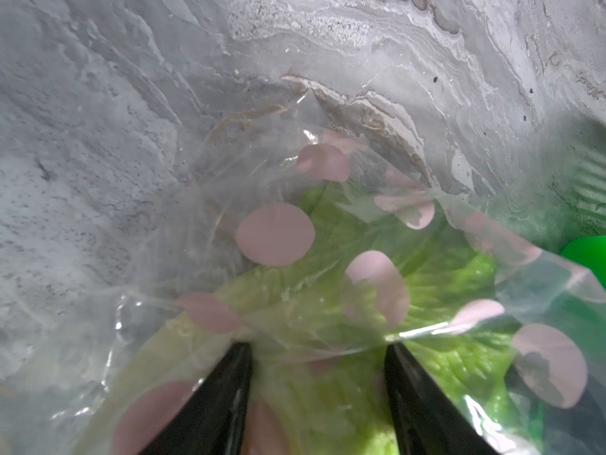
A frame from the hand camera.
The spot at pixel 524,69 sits 209 mm from the camera.
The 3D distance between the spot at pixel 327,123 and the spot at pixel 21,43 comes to 137 mm.
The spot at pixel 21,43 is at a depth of 107 mm.
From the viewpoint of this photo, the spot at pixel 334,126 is 155 mm away.
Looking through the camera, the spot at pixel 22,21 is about 106 mm away.
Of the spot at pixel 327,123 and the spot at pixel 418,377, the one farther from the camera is the spot at pixel 327,123.
